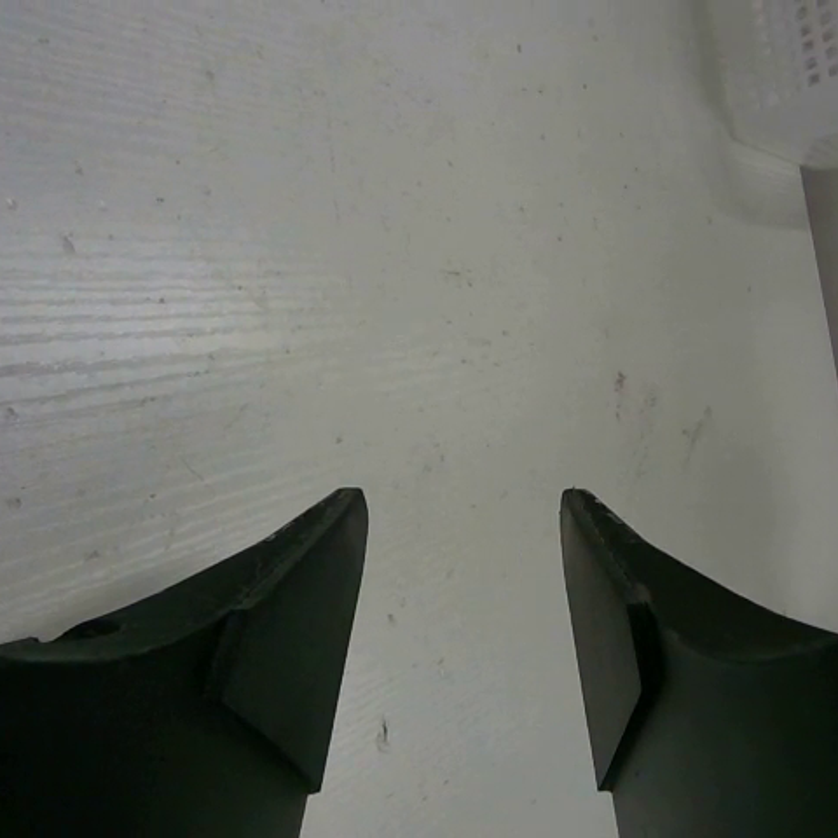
the basket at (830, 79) ahead of fingertips along the tool axis: 35.3 cm
fingertip-to-basket lateral offset: Right: 22.3 cm
